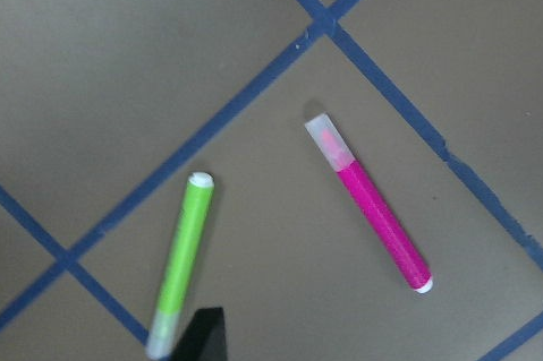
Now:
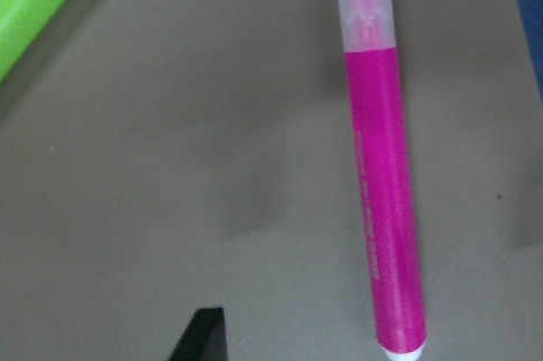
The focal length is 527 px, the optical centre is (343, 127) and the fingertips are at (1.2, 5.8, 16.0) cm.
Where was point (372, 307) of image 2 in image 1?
[402, 272]
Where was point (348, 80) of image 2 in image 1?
[344, 185]
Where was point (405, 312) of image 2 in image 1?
[414, 269]
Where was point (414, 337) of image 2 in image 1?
[424, 277]
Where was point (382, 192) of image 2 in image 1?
[377, 221]
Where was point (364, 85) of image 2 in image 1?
[349, 183]
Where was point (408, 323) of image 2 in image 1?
[419, 272]
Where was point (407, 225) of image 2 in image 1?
[398, 228]
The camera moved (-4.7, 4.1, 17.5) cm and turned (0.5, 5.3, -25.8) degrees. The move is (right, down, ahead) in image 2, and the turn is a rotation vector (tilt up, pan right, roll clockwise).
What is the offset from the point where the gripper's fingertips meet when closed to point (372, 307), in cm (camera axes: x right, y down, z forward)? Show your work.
Same point in image 1: (402, 272)
Lens distortion: small
Corrected for the turn = (402, 272) rotated by (-0.5, -5.3, 25.8) degrees = (285, 277)
Shift in x = 285 − 372 = -87 px
Pixels from centre = 285 − 343 = -58 px
Depth = (focal length × move right − pixels from centre × move ahead) ÷ shift = (527 × (-4.7) − (-58) × 17.5) ÷ (-87) = (-2476.9 − (-1015)) ÷ (-87) = -1461.9 ÷ (-87) = 16.8 cm
Right of the camera = (x − centre x) × depth ÷ focal length = (372 − 343) × 16.8 ÷ 527 = 0.9 cm
Down from the camera = (y − centre y) × depth ÷ focal length = (307 − 127) × 16.8 ÷ 527 = 5.7 cm
Offset = (right, down, depth) − fingertips = (0.9, 5.7, 16.8) − (1.2, 5.8, 16.0) = (-0.3, -0.1, 0.8) cm
Is that point where the fingertips would close? maybe
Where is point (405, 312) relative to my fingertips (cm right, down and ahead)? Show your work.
Same point in image 1: (414, 269)
Lens distortion: small
Corrected for the turn = (414, 269) rotated by (-0.5, -5.3, 25.8) degrees = (297, 279)
Shift in x = 297 − 405 = -108 px
Pixels from centre = 297 − 343 = -46 px
Depth = (focal length × move right − pixels from centre × move ahead) ÷ shift = (527 × (-4.7) − (-46) × 17.5) ÷ (-108) = (-2476.9 − (-805)) ÷ (-108) = -1671.9 ÷ (-108) = 15.5 cm
Right of the camera = (x − centre x) × depth ÷ focal length = (405 − 343) × 15.5 ÷ 527 = 1.8 cm
Down from the camera = (y − centre y) × depth ÷ focal length = (312 − 127) × 15.5 ÷ 527 = 5.4 cm
Offset = (right, down, depth) − fingertips = (1.8, 5.4, 15.5) − (1.2, 5.8, 16.0) = (0.6, -0.4, -0.5) cm
Is that point where the fingertips would close? yes
